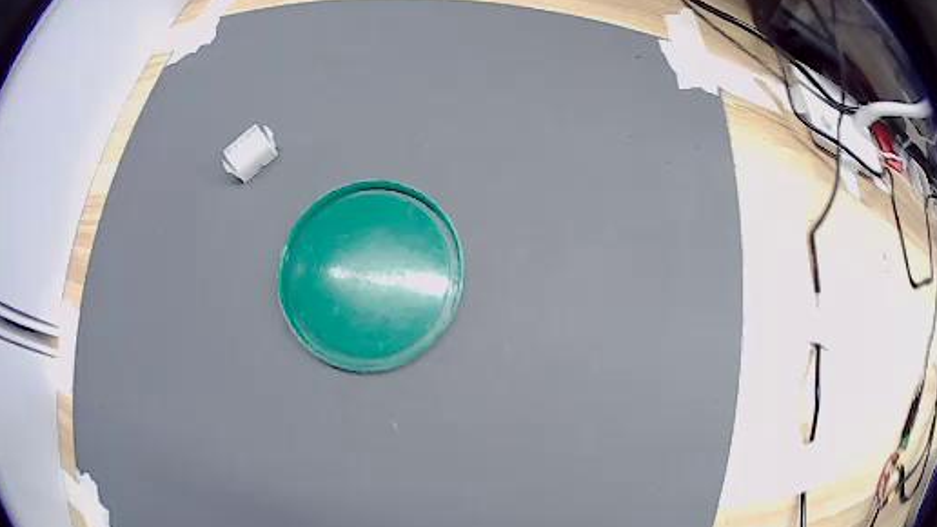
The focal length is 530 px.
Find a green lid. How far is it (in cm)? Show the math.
Position in the image: (371, 260)
Edges: (304, 344), (438, 209)
Size in the image = sqrt((438 - 304)^2 + (344 - 209)^2) = 190 px
Real size ≈ 8.7 cm
Distance from the camera = focal length * real size / size in the image = 530 * 8.7 / 190 = 24.3 cm
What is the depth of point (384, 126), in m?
0.253
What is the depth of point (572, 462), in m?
0.214
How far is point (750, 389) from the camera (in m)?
0.218
